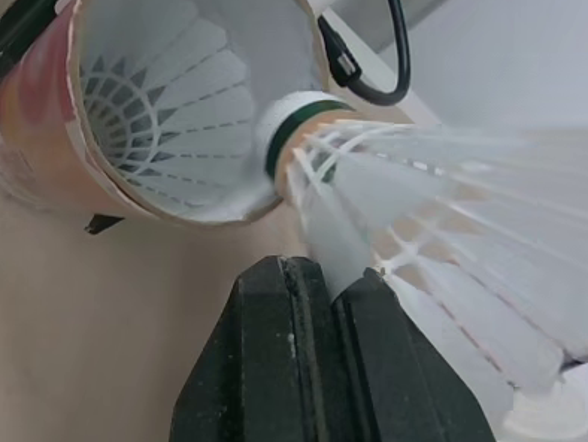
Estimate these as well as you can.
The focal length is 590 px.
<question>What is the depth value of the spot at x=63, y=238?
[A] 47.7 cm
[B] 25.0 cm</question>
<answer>B</answer>
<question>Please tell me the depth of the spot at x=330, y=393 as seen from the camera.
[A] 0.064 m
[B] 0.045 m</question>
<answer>A</answer>
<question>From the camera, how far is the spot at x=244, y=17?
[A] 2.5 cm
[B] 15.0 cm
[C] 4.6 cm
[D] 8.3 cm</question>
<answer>B</answer>
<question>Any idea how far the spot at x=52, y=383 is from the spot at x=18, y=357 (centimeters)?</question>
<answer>1.6 cm</answer>
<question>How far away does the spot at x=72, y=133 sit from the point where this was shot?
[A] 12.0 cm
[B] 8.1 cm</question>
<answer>A</answer>
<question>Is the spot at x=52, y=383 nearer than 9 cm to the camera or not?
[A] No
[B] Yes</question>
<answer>A</answer>
